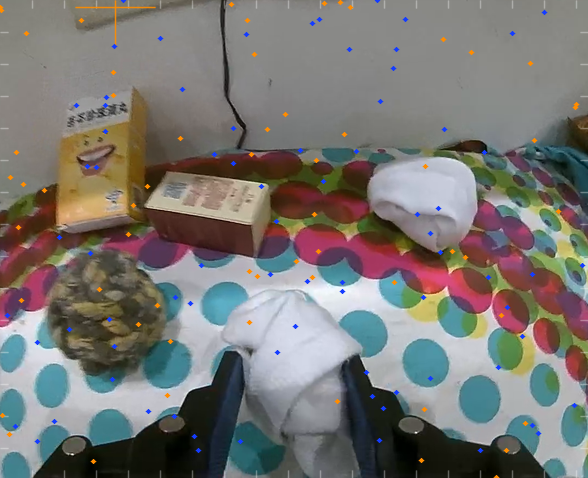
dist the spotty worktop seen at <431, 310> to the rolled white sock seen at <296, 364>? ~3.5 inches
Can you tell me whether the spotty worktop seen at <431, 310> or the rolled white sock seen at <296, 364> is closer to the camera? The rolled white sock
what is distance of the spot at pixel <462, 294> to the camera ~6.4 inches
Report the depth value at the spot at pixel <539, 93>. ~8.4 inches
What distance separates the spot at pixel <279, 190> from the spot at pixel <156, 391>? ~5.4 inches
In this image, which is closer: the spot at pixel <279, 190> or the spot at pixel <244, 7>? The spot at pixel <244, 7>
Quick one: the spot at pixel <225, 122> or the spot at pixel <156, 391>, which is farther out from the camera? The spot at pixel <225, 122>
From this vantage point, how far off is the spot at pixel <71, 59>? ~6.2 inches
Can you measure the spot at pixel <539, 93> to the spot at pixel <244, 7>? ~9.7 inches
